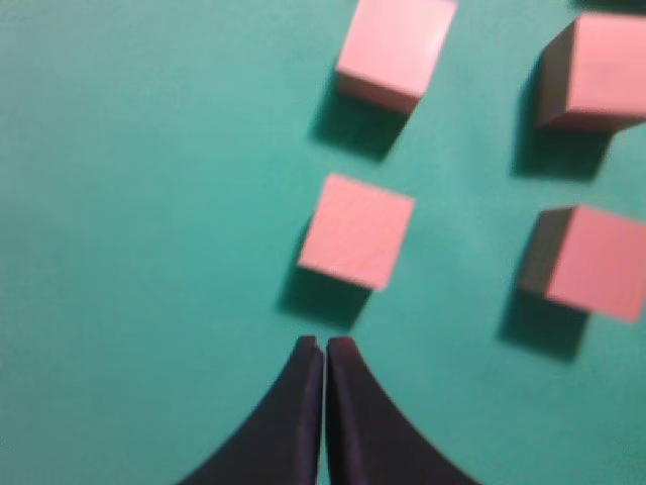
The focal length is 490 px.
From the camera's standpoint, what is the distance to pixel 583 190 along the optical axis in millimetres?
184

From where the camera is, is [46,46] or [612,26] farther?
[46,46]

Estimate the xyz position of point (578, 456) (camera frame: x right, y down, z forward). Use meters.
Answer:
(0.094, 0.086, 0.186)

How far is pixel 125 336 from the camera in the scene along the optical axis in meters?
0.195

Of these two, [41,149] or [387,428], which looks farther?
[41,149]

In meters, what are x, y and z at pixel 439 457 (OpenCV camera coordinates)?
(0.016, 0.033, 0.072)

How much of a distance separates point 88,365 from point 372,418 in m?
0.155

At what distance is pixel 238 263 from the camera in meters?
0.192

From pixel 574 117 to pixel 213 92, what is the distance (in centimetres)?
13.0

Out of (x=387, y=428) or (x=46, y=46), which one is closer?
(x=387, y=428)

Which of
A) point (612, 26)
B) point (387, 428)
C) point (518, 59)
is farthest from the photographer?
point (518, 59)

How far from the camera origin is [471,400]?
7.40 inches

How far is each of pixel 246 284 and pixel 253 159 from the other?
4.9cm

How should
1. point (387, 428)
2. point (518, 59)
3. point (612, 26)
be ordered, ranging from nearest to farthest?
1. point (387, 428)
2. point (612, 26)
3. point (518, 59)

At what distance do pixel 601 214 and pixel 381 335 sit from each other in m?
0.086

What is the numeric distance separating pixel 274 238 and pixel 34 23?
0.125 metres

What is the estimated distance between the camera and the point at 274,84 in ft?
0.627

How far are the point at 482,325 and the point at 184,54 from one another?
0.155 m

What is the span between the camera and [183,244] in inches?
7.61

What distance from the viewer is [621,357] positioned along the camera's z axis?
7.29 inches

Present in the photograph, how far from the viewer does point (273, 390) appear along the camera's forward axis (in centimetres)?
9.0

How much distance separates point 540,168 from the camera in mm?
185

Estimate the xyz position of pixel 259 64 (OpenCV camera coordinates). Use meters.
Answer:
(-0.025, -0.062, 0.191)
